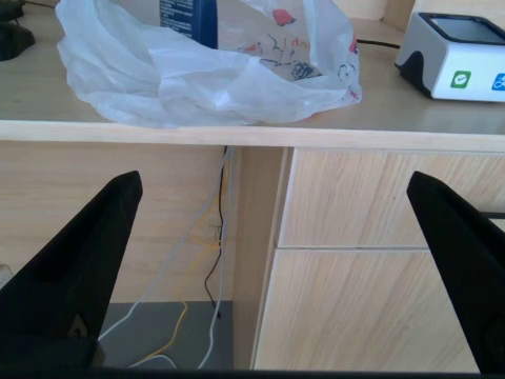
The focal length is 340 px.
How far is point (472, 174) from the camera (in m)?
0.314
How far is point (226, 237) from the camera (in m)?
0.978
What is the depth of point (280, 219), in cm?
35.8
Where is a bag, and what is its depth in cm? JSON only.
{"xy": [216, 98], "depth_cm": 21.4}
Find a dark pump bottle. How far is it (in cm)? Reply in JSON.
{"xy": [187, 15], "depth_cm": 30.2}
